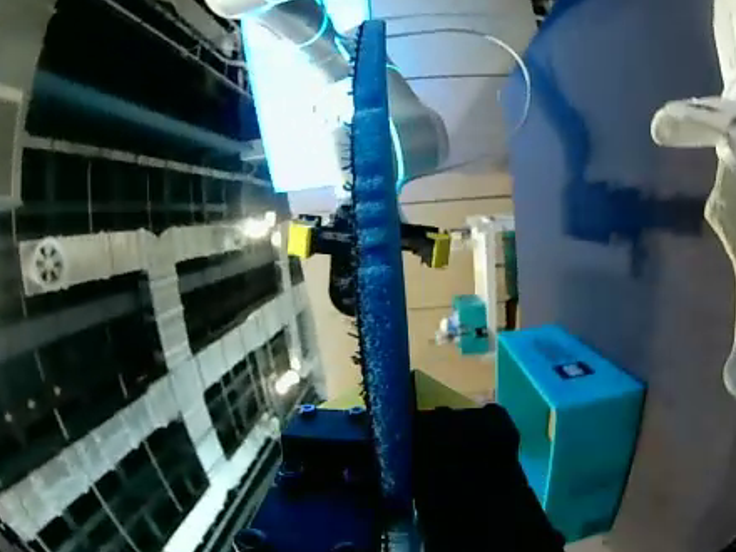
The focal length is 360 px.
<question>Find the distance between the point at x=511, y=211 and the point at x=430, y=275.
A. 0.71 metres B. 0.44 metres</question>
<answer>A. 0.71 metres</answer>
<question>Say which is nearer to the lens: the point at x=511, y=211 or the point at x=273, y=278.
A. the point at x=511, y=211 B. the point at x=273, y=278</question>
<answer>A. the point at x=511, y=211</answer>
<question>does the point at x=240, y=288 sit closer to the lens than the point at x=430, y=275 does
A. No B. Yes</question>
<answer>A. No</answer>
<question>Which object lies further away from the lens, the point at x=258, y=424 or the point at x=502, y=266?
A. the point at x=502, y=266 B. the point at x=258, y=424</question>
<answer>B. the point at x=258, y=424</answer>
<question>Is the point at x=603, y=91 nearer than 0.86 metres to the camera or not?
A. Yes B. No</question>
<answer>A. Yes</answer>
